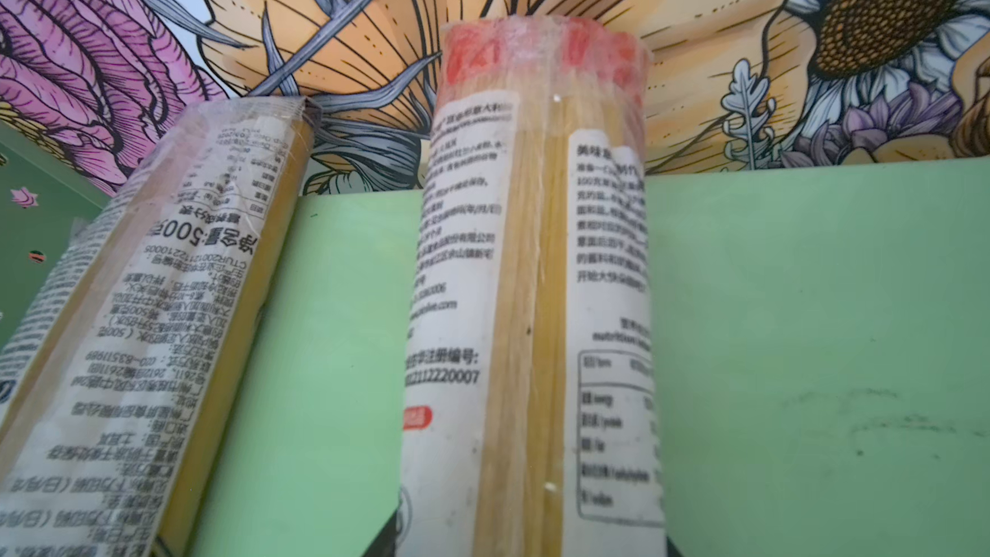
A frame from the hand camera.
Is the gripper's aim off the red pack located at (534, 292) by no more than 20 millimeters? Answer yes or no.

no

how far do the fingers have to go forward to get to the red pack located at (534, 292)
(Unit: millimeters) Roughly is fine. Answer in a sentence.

For the fingertips to be even with the red pack located at (534, 292), the arm must advance 8 millimeters.

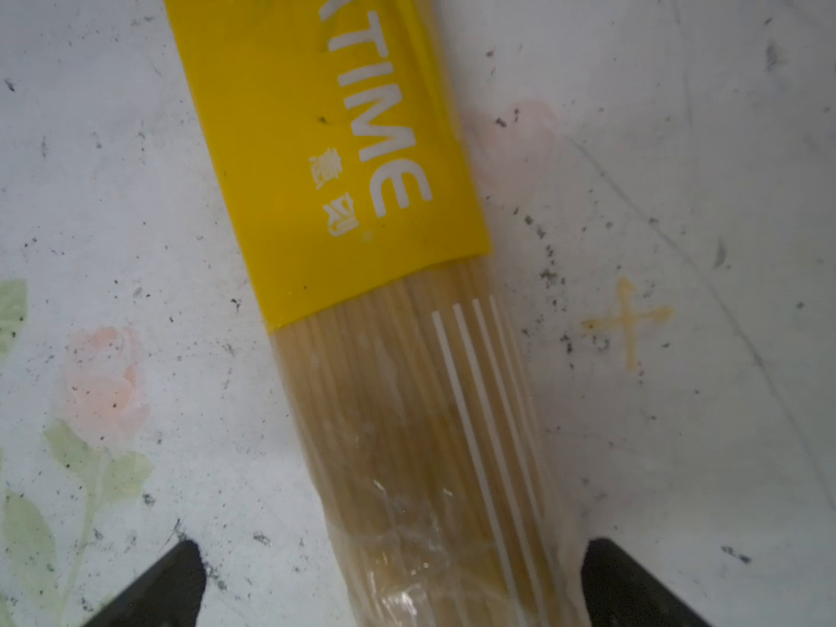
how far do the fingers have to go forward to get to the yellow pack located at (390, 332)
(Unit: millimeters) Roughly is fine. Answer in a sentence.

For the fingertips to be even with the yellow pack located at (390, 332), the arm must advance 30 millimeters.

